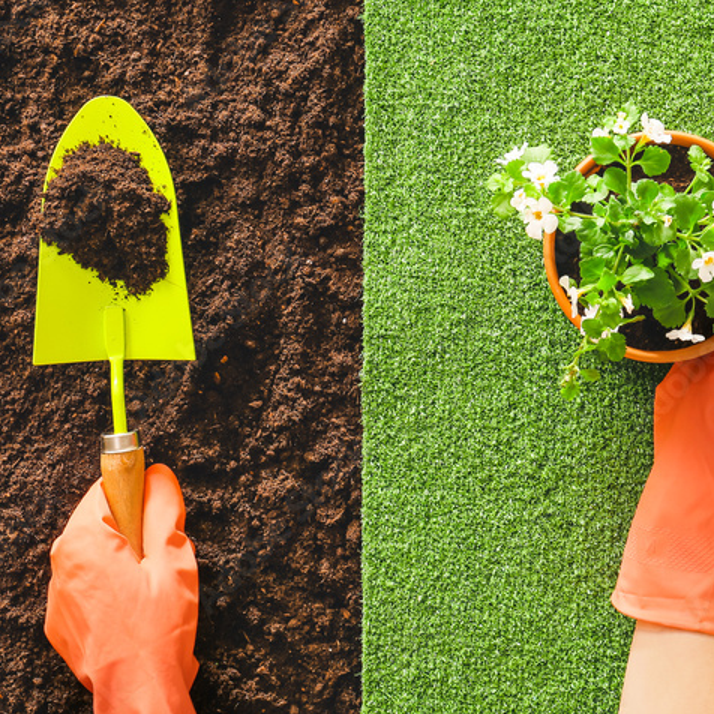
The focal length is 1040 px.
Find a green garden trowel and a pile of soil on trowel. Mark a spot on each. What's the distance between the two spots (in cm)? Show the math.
Green garden trowel: at (110, 308), depth: about 66.2 cm
Pile of soil on trowel: at (108, 216), depth: about 66.6 cm
Difference in the image plane: about 5.9 cm
Depth difference = 66.6 - 66.2 = 0.4 cm
Total distance = sqrt(difference in the image plane^2 + depth difference^2) = sqrt(5.9^2 + 0.4^2) = 5.9 cm
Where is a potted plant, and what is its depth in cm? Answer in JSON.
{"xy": [650, 239], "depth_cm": 50.3}
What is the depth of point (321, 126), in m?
0.678
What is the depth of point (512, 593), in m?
0.651
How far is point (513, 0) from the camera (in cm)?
66.6
